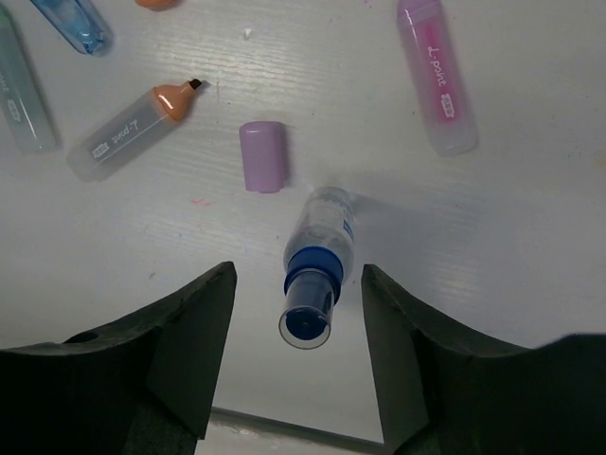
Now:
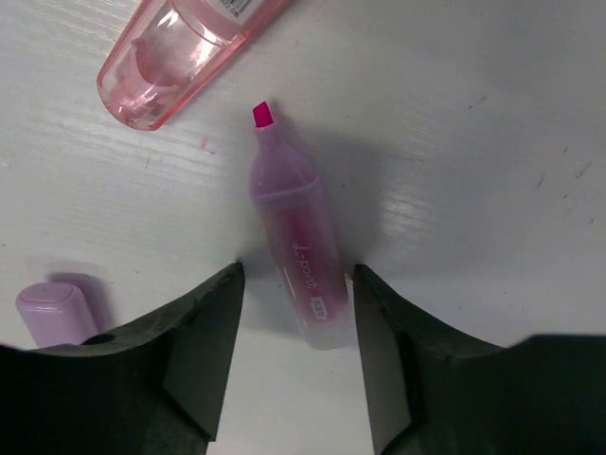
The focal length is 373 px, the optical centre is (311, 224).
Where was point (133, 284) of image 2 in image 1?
[311, 123]
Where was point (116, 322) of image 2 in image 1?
[293, 164]
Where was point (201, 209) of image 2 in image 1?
[363, 48]
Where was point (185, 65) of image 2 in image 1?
out of view
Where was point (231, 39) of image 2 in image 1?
out of view
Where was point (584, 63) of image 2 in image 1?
out of view
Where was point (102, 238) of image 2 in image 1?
[296, 83]
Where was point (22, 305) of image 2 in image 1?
[244, 130]
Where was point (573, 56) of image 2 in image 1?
out of view
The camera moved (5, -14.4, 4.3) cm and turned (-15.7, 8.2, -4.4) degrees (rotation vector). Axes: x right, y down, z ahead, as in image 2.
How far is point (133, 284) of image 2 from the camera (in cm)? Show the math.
Match in image 1: (311, 123)
Lens distortion: small
Without the rotation = (311, 123) rotated by (15.7, -8.2, 4.4) degrees = (267, -2)
Disparity in y = -2 - 284 = -286 px
Pixels from centre = -2 - 224 = -226 px
Depth = (focal length × move down - pixels from centre × move ahead) / disparity = (373 × (-14.4) - (-226) × 4.3) / (-286) = (-5371.2 - (-971.8)) / (-286) = -4399.4 / (-286) = 15.4 cm
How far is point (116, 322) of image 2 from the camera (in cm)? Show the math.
Match in image 1: (293, 164)
Lens distortion: small
Without the rotation = (293, 164) rotated by (15.7, -8.2, 4.4) degrees = (244, 46)
Disparity in y = 46 - 322 = -276 px
Pixels from centre = 46 - 224 = -178 px
Depth = (focal length × move down - pixels from centre × move ahead) / disparity = (373 × (-14.4) - (-178) × 4.3) / (-276) = (-5371.2 - (-765.4)) / (-276) = -4605.8 / (-276) = 16.7 cm
